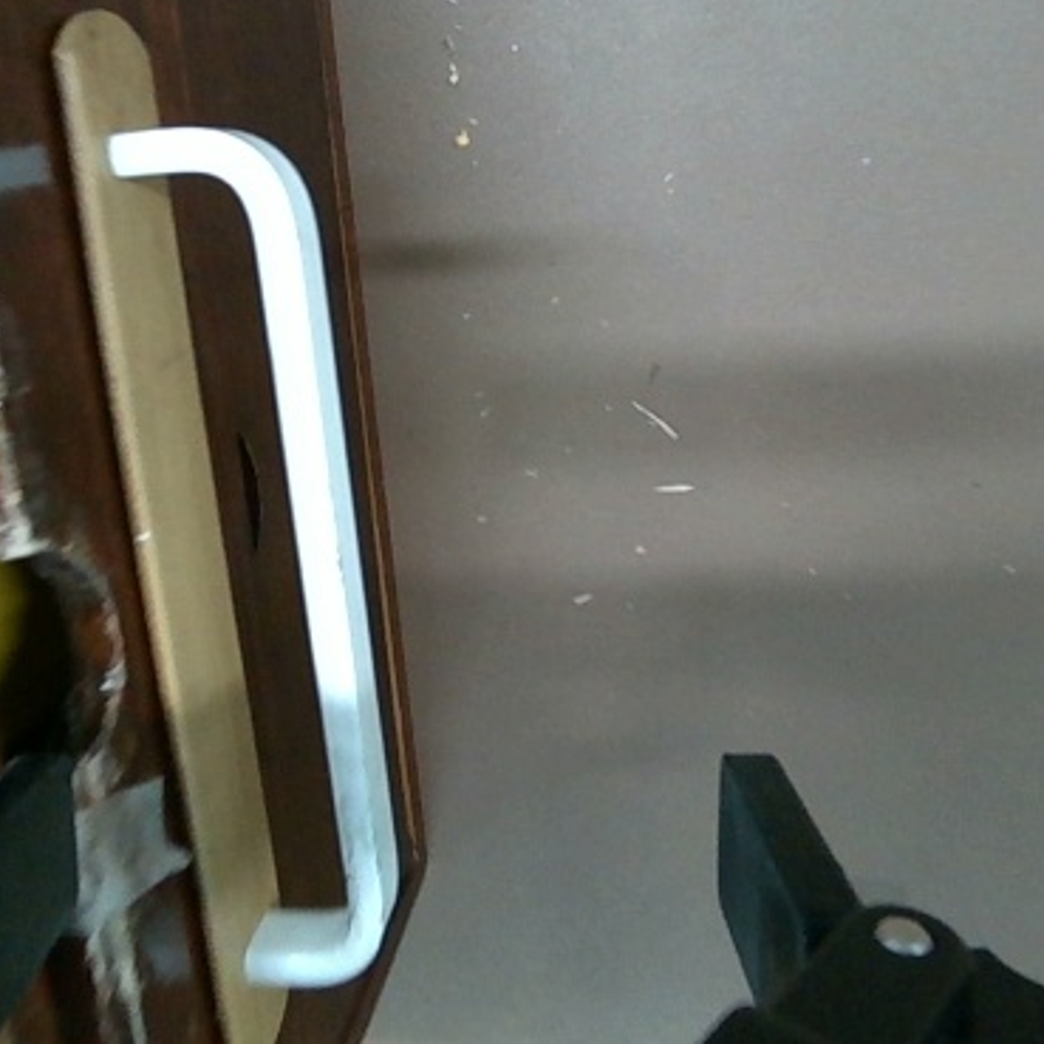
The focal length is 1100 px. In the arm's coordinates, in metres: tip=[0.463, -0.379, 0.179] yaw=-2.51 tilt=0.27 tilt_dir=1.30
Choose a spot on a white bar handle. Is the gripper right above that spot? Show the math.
White bar handle: pixel (312, 538)
Going straight down, the gripper lands at: (558, 428)
Error right in the picture ~ -0.023 m
Error up in the picture ~ 0.027 m, after correcting for the viewing angle (in raw pixels, the point is below the landing spot)
Picture right, in the arm's axes = (cos(yaw), sin(yaw)) = (cos(-2.51), sin(-2.51)) = (-0.807, -0.590)
Picture up, in the arm's axes = (-sin(yaw), cos(yaw)) = (0.590, -0.807)
Move = error right * picture right + error up * picture up = -0.023 * (-0.807, -0.590) + 0.027 * (0.590, -0.807) = (0.034, -0.008) m
New position = tip + move = (0.463, -0.379) + (0.034, -0.008) = (0.497, -0.387) m
Length of the move = sqrt(0.034**2 + (-0.008)**2) = 0.035 m
Lined up (within 0.02 m)? 0.035 >= 0.02, so no
